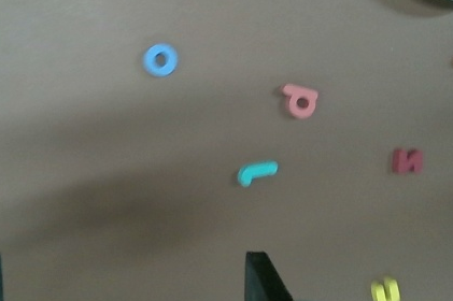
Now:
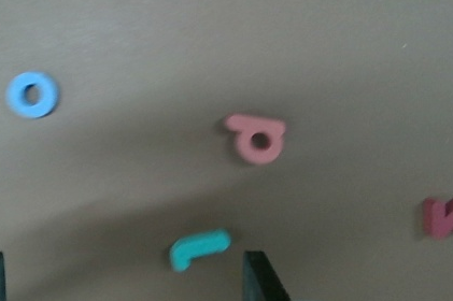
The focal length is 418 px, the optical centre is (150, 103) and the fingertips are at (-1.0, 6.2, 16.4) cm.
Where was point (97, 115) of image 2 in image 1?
[201, 78]
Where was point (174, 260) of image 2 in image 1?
[241, 178]
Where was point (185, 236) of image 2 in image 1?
[249, 163]
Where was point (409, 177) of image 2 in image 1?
[387, 134]
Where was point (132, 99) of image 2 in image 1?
[225, 68]
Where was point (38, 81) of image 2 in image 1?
[165, 50]
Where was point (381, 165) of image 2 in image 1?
[371, 124]
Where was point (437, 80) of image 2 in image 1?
[409, 73]
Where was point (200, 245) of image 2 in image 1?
[258, 169]
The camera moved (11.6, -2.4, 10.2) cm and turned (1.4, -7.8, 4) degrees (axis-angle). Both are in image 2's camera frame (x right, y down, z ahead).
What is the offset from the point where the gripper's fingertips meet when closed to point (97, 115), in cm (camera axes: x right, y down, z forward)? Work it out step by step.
In image 1: (201, 78)
Lens distortion: small
Corrected for the turn = (201, 78) rotated by (-1.4, 7.8, -4) degrees = (258, 82)
Disparity in x = 258 - 97 = 161 px
Pixels from centre = 258 - 150 = 108 px
Depth = (focal length * move right - pixels from centre * move ahead) / disparity = (418 * 11.6 - 108 * 10.2) / 161 = (4848.8 - 1101.6) / 161 = 3747.2 / 161 = 23.3 cm
Right of the camera = (x - centre x) * depth / focal length = (97 - 150) * 23.3 / 418 = -3.0 cm
Down from the camera = (y - centre y) * depth / focal length = (115 - 103) * 23.3 / 418 = 0.7 cm
Offset = (right, down, depth) - fingertips = (-3.0, 0.7, 23.3) - (-1.0, 6.2, 16.4) = (-2.0, -5.5, 6.9) cm
Between the fingers? no
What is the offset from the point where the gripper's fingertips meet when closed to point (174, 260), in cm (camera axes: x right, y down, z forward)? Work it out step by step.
In image 1: (241, 178)
Lens distortion: small
Corrected for the turn = (241, 178) rotated by (-1.4, 7.8, -4) degrees = (309, 183)
Disparity in x = 309 - 174 = 135 px
Pixels from centre = 309 - 150 = 159 px
Depth = (focal length * move right - pixels from centre * move ahead) / disparity = (418 * 11.6 - 159 * 10.2) / 135 = (4848.8 - 1621.8) / 135 = 3227 / 135 = 23.9 cm
Right of the camera = (x - centre x) * depth / focal length = (174 - 150) * 23.9 / 418 = 1.4 cm
Down from the camera = (y - centre y) * depth / focal length = (260 - 103) * 23.9 / 418 = 9.0 cm
Offset = (right, down, depth) - fingertips = (1.4, 9.0, 23.9) - (-1.0, 6.2, 16.4) = (2.4, 2.8, 7.5) cm
Between the fingers? no
